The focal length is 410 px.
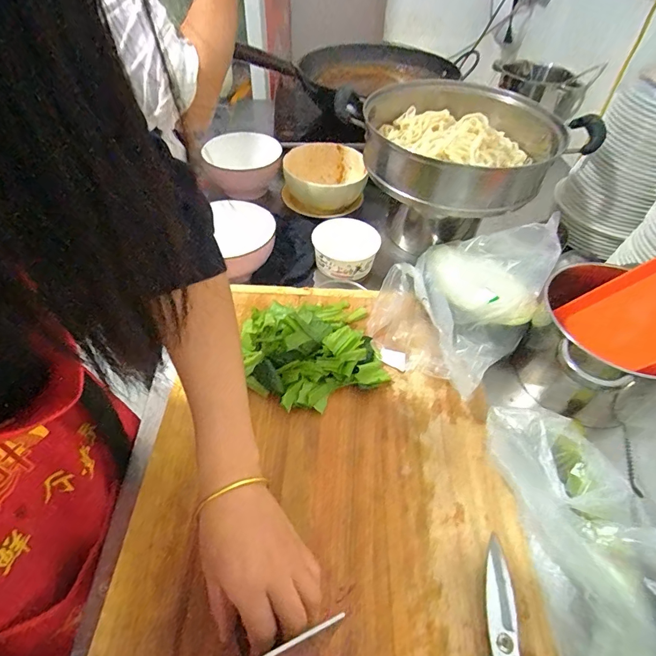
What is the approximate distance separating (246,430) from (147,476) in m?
0.156

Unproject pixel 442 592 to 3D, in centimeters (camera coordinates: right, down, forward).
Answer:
(10.1, 23.3, 36.4)

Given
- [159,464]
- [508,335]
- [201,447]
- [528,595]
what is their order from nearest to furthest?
1. [201,447]
2. [528,595]
3. [159,464]
4. [508,335]

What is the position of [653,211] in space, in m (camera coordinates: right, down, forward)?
(0.433, -0.155, 0.549)

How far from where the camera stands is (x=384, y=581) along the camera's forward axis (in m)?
0.367

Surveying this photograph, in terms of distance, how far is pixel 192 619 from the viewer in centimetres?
34.4

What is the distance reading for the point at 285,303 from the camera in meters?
0.576

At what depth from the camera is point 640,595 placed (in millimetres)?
333

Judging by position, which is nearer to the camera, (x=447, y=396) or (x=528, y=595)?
(x=528, y=595)

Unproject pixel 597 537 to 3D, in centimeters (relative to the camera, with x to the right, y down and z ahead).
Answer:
(23.2, 18.0, 35.4)

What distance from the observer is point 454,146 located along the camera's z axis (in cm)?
61.6

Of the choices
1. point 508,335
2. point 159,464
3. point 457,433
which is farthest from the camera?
point 508,335

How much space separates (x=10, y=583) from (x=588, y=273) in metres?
0.687

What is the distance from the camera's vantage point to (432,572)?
0.373 meters

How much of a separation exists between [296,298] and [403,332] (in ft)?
0.515

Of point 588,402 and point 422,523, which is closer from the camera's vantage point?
point 422,523

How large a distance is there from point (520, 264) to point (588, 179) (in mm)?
275

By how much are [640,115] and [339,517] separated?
65.2cm

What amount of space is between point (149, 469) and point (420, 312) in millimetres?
384

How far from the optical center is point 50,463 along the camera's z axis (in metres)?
0.356

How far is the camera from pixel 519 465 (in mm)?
386

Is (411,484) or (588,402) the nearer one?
(411,484)

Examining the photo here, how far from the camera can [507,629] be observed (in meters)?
0.337
